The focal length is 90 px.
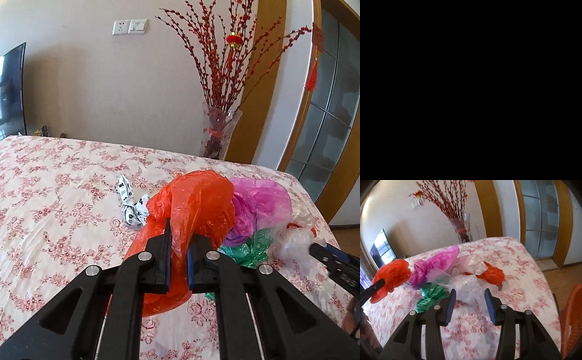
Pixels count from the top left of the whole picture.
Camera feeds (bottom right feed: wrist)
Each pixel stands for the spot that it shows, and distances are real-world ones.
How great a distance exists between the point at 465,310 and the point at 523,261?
22.3cm

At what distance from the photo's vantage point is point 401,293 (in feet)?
0.836

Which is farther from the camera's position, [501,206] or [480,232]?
[480,232]

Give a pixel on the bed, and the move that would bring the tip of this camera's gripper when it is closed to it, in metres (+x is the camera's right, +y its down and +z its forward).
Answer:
(519,268), offset (0.142, -0.041, 0.089)

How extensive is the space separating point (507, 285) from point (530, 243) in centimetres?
128.8

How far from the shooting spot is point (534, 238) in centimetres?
97.0

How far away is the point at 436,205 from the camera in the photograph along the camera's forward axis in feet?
1.964

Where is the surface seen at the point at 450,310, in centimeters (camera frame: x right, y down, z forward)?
(-2.1, 4.4, 8.4)

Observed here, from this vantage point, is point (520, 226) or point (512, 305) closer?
point (512, 305)

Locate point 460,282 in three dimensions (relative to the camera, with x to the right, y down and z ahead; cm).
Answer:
(-1.9, 2.3, 16.4)

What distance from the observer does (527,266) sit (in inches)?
8.47

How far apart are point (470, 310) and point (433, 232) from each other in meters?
0.910

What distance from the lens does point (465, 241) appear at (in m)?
0.523

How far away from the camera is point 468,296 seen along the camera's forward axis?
0.514 ft

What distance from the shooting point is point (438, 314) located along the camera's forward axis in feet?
0.228

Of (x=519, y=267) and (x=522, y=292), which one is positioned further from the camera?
(x=519, y=267)

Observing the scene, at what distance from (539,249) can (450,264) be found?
156.4 centimetres

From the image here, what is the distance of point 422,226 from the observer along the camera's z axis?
75.3 centimetres
